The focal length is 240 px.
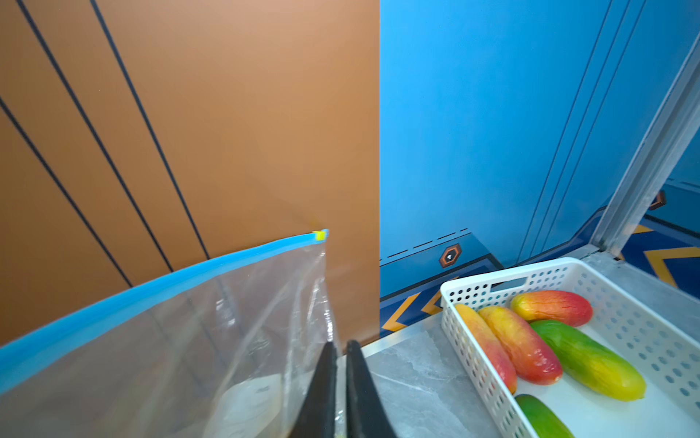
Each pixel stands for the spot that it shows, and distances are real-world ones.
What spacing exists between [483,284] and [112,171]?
489 mm

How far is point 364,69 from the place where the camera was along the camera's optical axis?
232 mm

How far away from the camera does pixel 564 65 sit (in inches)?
12.74

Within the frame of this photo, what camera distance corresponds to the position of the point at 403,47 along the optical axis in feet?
0.782

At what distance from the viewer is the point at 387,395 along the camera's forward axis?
2.64 inches

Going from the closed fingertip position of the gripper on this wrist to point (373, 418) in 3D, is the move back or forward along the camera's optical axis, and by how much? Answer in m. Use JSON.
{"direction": "back", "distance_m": 0.039}

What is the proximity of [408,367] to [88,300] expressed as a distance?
401 mm

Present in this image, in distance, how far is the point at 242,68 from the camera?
19.5cm

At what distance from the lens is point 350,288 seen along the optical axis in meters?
0.361

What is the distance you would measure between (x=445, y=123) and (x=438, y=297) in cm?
30.5

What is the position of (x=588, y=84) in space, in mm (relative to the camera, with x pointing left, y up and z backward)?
(-359, 177, -357)

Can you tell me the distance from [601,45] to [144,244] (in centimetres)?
59.5

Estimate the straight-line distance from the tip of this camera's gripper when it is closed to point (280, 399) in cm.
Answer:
31.5

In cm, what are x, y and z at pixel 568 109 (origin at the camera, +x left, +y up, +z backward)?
(-33.5, 14.7, -36.4)

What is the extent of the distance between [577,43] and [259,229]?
45.4 cm

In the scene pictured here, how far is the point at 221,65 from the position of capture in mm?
190

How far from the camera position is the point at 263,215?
0.851 ft

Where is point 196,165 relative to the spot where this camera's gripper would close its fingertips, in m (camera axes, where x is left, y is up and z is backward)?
(0.128, 0.091, -0.119)

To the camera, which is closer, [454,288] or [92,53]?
[92,53]

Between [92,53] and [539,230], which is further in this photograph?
[539,230]

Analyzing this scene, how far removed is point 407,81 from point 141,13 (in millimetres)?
221

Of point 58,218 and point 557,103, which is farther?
point 557,103

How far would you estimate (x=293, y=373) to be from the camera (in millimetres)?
311

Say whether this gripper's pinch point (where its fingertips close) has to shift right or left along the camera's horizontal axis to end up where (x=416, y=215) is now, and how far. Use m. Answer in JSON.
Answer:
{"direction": "right", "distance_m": 0.105}

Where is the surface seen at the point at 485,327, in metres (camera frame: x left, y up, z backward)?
(-0.214, -0.158, -0.369)

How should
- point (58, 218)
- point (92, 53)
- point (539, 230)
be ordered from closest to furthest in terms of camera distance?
point (92, 53)
point (58, 218)
point (539, 230)

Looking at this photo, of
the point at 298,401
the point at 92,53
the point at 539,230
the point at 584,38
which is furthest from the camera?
the point at 539,230
